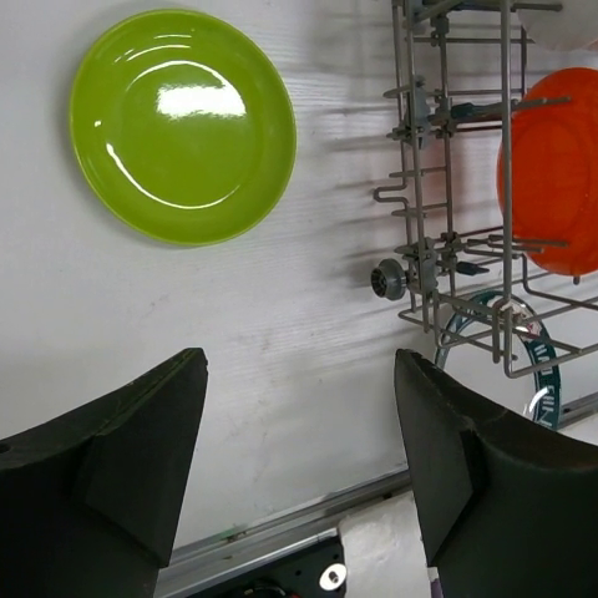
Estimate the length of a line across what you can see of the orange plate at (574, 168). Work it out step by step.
Physical size ≈ 14.1 cm
Opposite edges: (581, 67), (581, 274)
Apparent size = 274 − 67 = 207 px
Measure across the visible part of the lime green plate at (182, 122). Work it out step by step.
Physical size ≈ 15.0 cm
Opposite edges: (69, 127), (295, 127)
Apparent size = 295 − 69 = 226 px
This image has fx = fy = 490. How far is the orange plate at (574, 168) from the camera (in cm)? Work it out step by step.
Distance = focal length × physical size ÷ apparent size = 490 × 14.1 ÷ 207 = 33.4 cm
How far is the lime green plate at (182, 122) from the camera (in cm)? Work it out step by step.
Distance = focal length × physical size ÷ apparent size = 490 × 15.0 ÷ 226 = 32.5 cm
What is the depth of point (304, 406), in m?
0.429
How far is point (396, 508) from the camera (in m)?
0.500
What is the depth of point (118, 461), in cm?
8.6
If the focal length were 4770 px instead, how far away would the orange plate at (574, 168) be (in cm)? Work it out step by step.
Distance = focal length × physical size ÷ apparent size = 4770 × 14.1 ÷ 207 = 324.9 cm
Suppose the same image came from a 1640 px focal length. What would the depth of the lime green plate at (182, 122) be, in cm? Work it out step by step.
Distance = focal length × physical size ÷ apparent size = 1640 × 15.0 ÷ 226 = 108.8 cm
